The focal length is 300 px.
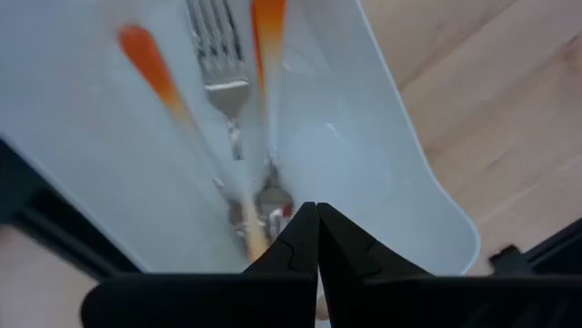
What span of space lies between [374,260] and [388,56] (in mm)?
158

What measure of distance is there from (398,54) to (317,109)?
0.062 m

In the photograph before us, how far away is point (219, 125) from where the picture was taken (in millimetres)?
187

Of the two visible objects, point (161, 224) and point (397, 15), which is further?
point (161, 224)

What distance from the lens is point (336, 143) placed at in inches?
7.99

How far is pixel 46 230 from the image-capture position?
0.613 ft

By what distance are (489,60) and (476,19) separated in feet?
0.096

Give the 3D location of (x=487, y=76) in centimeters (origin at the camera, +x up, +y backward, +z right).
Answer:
(6.1, -20.0, 13.4)

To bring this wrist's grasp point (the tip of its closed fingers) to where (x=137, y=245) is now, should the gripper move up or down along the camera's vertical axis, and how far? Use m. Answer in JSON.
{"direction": "down", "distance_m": 0.037}

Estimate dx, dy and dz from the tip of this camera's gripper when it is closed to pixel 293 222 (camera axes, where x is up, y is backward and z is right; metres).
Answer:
(0.003, 0.024, -0.010)

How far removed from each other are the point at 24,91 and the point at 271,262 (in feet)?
0.624

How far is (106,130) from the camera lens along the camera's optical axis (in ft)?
0.589

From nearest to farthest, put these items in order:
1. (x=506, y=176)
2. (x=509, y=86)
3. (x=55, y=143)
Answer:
(x=55, y=143) < (x=509, y=86) < (x=506, y=176)

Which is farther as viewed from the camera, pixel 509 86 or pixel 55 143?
pixel 509 86

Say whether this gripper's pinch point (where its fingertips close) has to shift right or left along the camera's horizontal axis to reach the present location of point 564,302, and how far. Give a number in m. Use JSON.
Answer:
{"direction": "right", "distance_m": 0.023}

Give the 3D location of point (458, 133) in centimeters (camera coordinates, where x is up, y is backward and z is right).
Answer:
(2.4, -21.3, 12.1)

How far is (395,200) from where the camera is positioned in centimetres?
22.7

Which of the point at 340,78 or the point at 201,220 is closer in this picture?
the point at 340,78

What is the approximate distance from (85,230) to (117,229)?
2.0 centimetres

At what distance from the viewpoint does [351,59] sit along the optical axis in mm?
184

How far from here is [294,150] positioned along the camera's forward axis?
201 millimetres

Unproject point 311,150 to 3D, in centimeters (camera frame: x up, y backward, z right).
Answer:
(1.1, -20.2, 1.3)

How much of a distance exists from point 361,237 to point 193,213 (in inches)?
6.28

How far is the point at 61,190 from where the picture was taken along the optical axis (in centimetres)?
18.7

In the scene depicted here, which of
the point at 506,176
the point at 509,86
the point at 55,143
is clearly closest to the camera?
the point at 55,143

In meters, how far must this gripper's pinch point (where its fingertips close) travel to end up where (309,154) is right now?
0.098

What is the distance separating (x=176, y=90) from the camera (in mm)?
176
